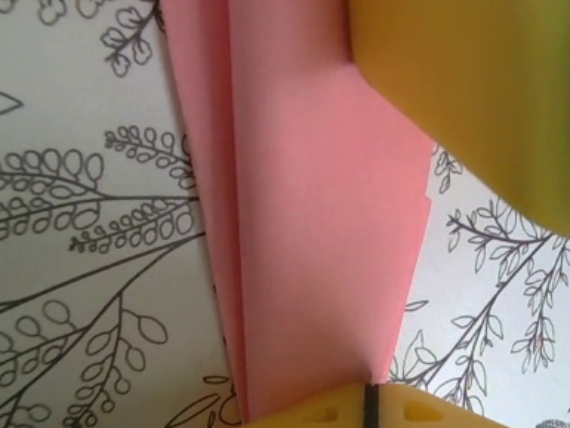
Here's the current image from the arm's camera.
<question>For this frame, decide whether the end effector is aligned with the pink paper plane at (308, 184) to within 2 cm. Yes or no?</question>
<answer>No</answer>
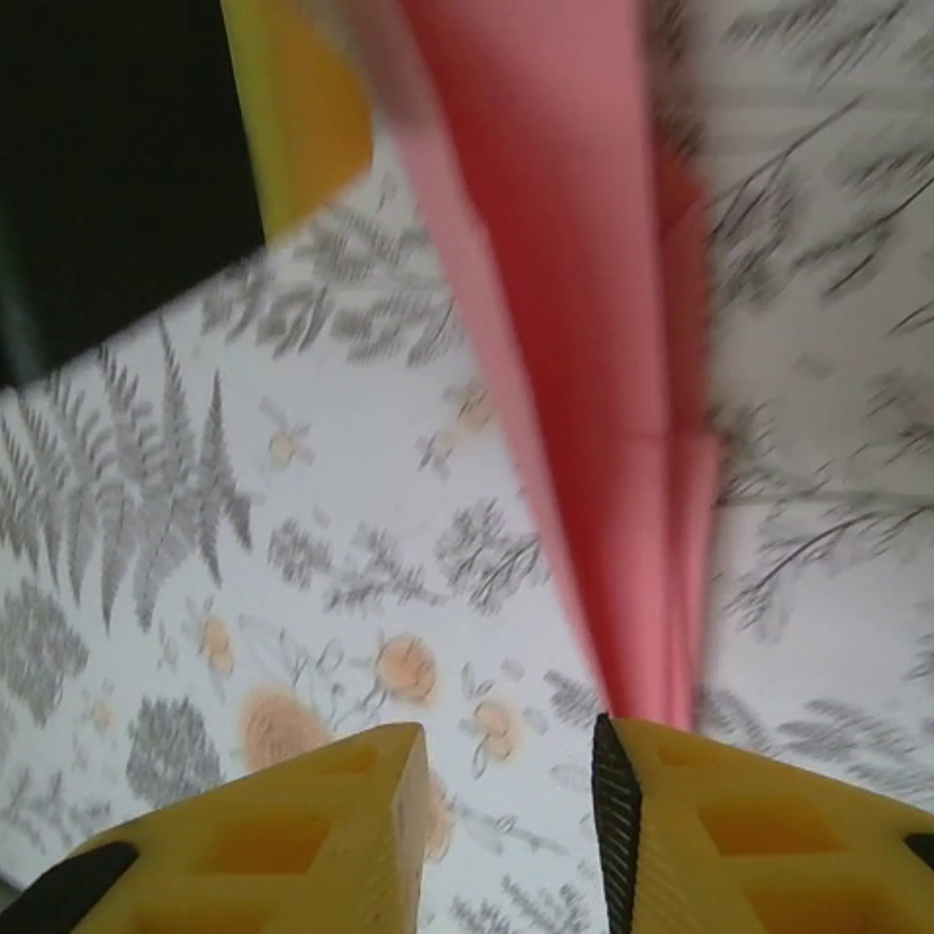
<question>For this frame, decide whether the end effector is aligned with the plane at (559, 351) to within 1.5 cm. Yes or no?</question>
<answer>No</answer>
